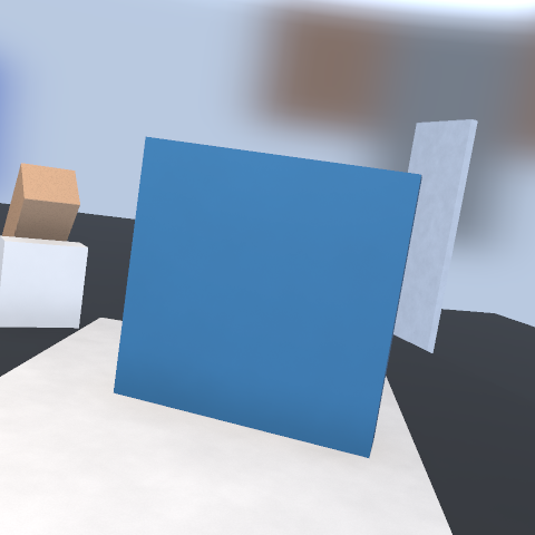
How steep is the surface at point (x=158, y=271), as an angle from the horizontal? 90°
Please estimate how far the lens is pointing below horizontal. 7°
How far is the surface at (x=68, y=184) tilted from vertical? 49°
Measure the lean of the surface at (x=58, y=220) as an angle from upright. 41°
